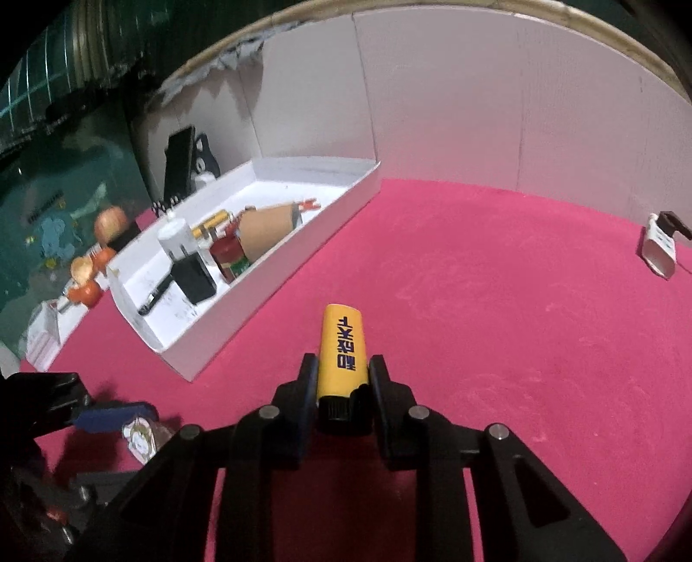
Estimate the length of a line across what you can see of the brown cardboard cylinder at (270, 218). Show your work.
Real size ≈ 5.5 cm
Edge pixels: (240, 244), (289, 203)
Apparent size = sqrt((289 - 240)^2 + (244 - 203)^2) = 64 px
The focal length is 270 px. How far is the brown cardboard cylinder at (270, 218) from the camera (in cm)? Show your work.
Depth = focal length * real size / apparent size = 270 * 5.5 / 64 = 23.2 cm
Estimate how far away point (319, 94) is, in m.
0.288
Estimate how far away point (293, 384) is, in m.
0.095
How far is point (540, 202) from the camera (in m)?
0.254
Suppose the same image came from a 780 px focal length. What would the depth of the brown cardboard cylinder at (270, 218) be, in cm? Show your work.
Depth = focal length * real size / apparent size = 780 * 5.5 / 64 = 67.0 cm
